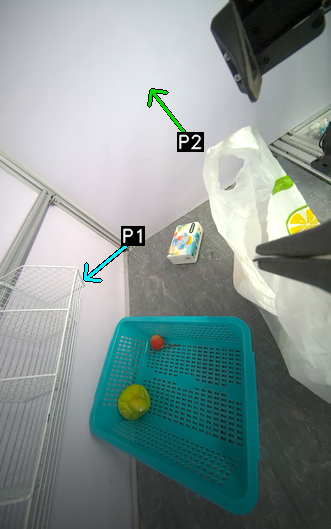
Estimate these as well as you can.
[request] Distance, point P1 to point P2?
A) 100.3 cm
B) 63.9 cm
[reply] B) 63.9 cm
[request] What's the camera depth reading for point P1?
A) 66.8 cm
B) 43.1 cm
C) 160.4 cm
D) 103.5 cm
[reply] A) 66.8 cm
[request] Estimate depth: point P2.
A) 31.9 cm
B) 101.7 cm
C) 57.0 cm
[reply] C) 57.0 cm
